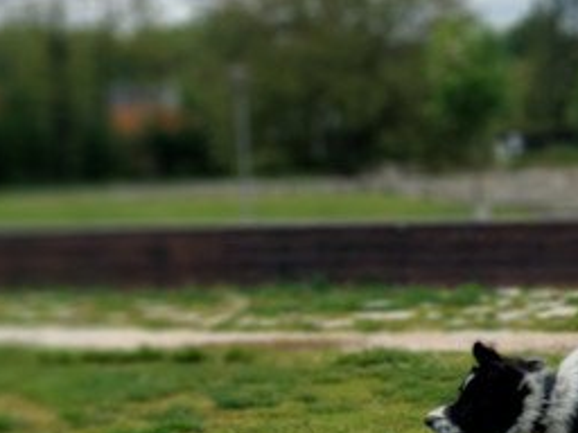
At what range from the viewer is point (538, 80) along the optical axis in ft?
252

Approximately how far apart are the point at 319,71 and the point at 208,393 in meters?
44.3

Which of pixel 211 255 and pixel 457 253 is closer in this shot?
pixel 457 253

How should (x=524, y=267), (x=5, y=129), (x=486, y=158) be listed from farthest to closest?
(x=486, y=158) > (x=5, y=129) > (x=524, y=267)

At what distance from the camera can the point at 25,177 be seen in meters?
13.4

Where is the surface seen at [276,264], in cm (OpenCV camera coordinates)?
(-11, 49, 1168)

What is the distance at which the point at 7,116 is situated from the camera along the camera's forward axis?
13712 millimetres

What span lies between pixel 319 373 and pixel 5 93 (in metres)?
7.69

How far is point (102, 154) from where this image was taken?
16.7m

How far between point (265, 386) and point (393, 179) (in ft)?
99.1

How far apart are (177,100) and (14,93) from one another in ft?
67.9

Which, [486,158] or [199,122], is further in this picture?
[486,158]

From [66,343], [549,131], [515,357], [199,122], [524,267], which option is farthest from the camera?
[549,131]

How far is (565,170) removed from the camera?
35290 millimetres

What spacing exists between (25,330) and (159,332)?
162cm

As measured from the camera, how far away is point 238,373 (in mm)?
8668

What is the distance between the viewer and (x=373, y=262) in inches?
405

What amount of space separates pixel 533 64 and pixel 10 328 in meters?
69.1

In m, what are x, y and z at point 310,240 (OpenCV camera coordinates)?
(0.22, 0.23, 11.03)

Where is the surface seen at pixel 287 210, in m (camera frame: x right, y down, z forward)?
(0.02, -0.12, 27.32)

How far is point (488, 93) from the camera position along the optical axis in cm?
4976

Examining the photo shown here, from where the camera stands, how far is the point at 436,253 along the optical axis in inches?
377
